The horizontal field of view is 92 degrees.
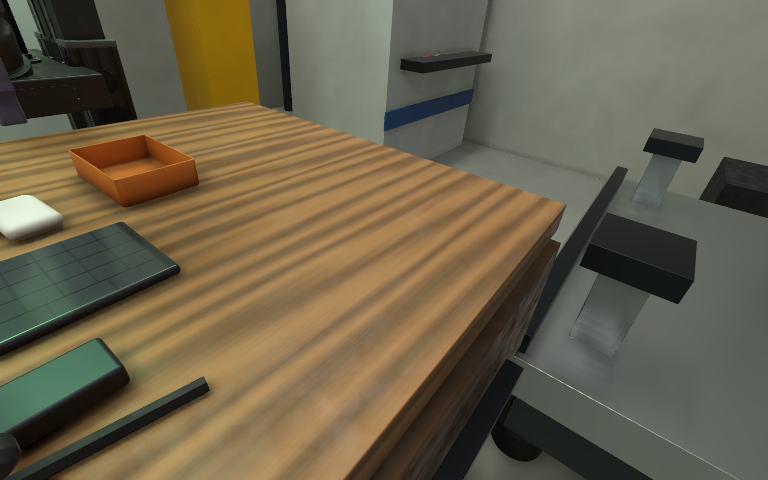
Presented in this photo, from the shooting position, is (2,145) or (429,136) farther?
(429,136)

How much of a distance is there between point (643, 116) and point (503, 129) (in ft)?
3.399

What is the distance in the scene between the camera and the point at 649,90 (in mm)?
2599

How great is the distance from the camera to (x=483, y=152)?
3.356m

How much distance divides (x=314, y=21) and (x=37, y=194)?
7.451 feet

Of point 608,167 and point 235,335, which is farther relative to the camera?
point 608,167

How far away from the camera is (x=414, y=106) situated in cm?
258.4

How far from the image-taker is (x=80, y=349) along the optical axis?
0.334m

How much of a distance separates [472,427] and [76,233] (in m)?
0.614

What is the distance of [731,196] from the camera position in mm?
1783

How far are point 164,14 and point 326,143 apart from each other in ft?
9.983

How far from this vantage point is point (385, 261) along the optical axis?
0.519m

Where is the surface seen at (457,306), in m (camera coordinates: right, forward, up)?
(0.089, 0.452, -0.081)

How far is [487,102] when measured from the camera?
3318 mm

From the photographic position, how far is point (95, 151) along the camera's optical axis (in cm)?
67.7

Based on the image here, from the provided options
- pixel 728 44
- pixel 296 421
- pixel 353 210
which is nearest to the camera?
pixel 296 421

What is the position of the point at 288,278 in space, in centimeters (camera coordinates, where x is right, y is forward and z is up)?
(-12.2, 47.4, -4.9)

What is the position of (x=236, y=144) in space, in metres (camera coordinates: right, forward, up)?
(-0.342, 0.861, 0.222)

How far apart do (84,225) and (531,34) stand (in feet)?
10.676

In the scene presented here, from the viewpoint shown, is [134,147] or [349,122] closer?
[134,147]

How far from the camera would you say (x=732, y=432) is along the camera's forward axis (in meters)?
0.731

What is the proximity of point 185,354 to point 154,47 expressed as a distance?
3.524 m

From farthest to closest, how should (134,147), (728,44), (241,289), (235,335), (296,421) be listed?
1. (728,44)
2. (134,147)
3. (241,289)
4. (235,335)
5. (296,421)
